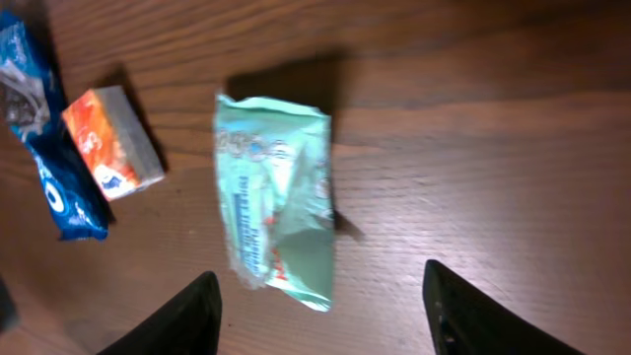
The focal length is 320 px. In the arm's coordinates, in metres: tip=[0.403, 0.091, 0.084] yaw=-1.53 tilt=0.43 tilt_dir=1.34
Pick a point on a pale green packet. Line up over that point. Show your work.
Pale green packet: pixel (272, 132)
Where the gripper would land: (383, 191)
Error right in the image ≈ -0.048 m
Error up in the image ≈ 0.035 m
Image right, in the arm's axes = (cos(yaw), sin(yaw)) = (cos(-1.53), sin(-1.53)) = (0.041, -0.999)
Image up, in the arm's axes = (-sin(yaw), cos(yaw)) = (0.999, 0.041)
Move = error right × image right + error up × image up = -0.048 × (0.041, -0.999) + 0.035 × (0.999, 0.041) = (0.033, 0.049) m
Target = tip + move = (0.403, 0.091) + (0.033, 0.049) = (0.436, 0.140) m
Distance to move = √(0.033² + 0.049²) = 0.059 m
Lined up to begin with (within 0.02 m)? 0.059 ≥ 0.02, so no
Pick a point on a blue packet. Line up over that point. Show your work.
Blue packet: pixel (32, 97)
Where the gripper would land: (383, 191)
Error right in the image ≈ -0.269 m
Error up in the image ≈ 0.043 m
Image right, in the arm's axes = (cos(yaw), sin(yaw)) = (cos(-1.53), sin(-1.53)) = (0.041, -0.999)
Image up, in the arm's axes = (-sin(yaw), cos(yaw)) = (0.999, 0.041)
Move = error right × image right + error up × image up = -0.269 × (0.041, -0.999) + 0.043 × (0.999, 0.041) = (0.032, 0.270) m
Target = tip + move = (0.403, 0.091) + (0.032, 0.270) = (0.435, 0.361) m
Distance to move = √(0.032² + 0.270²) = 0.272 m
Lined up to begin with (within 0.02 m)? 0.272 ≥ 0.02, so no
